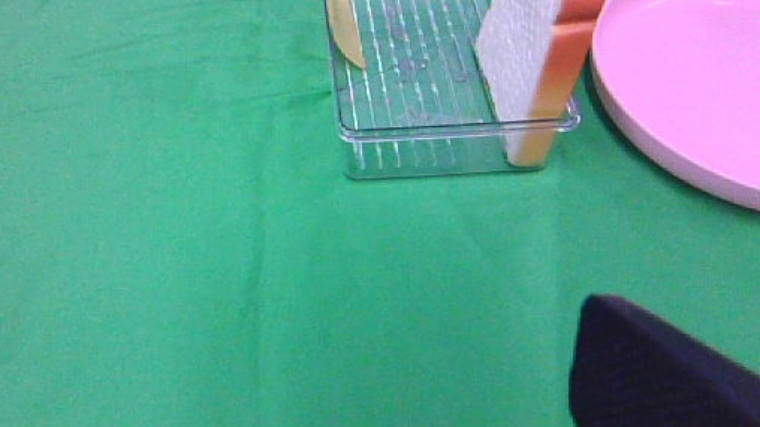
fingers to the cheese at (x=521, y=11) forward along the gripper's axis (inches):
12
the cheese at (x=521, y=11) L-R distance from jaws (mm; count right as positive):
+139
